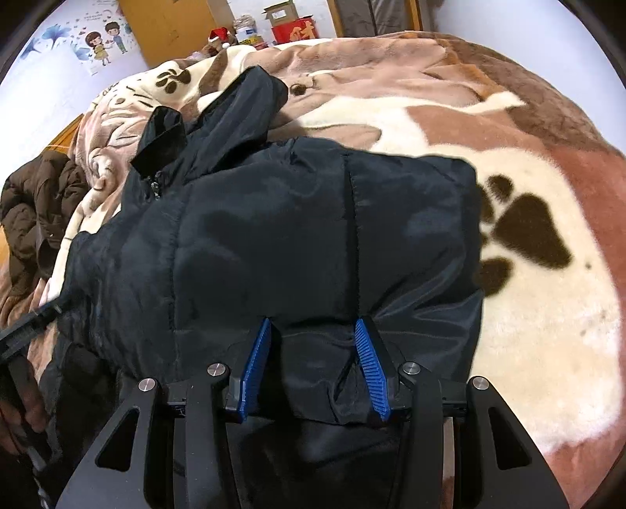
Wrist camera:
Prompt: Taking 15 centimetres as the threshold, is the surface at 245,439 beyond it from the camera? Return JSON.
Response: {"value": false}

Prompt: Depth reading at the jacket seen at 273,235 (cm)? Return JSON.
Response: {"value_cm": 11.7}

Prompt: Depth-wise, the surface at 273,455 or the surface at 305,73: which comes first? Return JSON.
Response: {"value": "surface at 273,455"}

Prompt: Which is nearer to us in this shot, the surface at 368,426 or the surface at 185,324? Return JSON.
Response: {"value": "surface at 368,426"}

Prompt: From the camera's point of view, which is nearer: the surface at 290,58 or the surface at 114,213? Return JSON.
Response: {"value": "surface at 114,213"}

